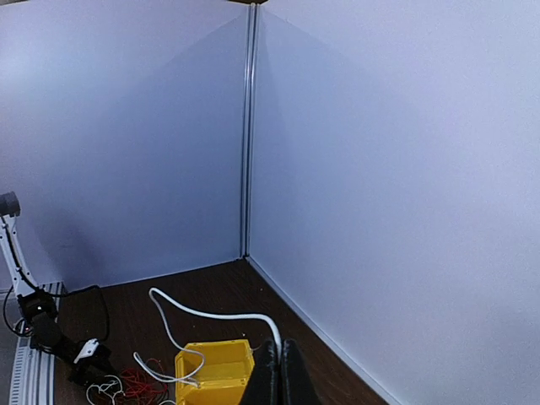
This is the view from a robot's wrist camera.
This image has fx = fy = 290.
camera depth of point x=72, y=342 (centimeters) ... 45.5
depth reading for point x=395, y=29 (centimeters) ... 44.1
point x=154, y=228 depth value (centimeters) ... 92.4
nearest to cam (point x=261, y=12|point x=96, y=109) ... point x=96, y=109
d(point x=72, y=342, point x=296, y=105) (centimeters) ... 79.6
